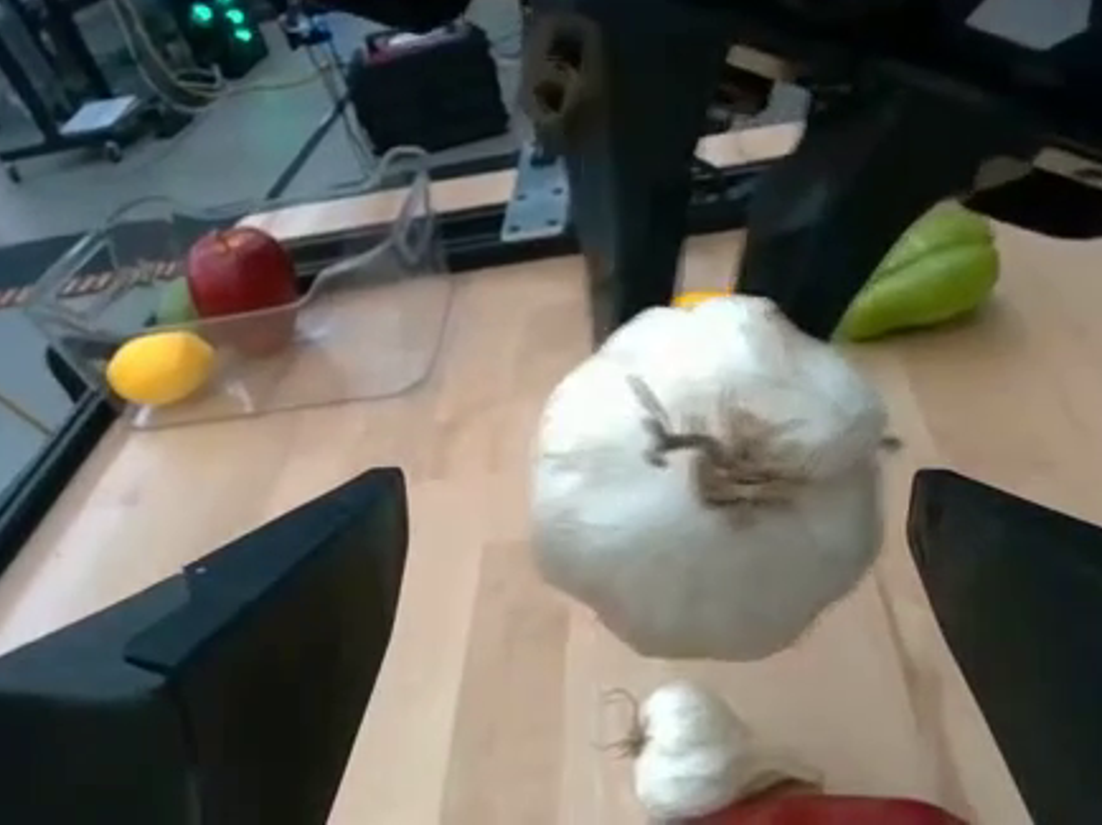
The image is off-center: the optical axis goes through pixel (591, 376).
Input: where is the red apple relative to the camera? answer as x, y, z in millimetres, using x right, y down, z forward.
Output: (-242, -74, 573)
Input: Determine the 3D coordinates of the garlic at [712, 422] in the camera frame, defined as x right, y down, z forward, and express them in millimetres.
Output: (14, 5, 95)
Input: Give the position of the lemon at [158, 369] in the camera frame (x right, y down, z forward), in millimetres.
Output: (-289, -5, 550)
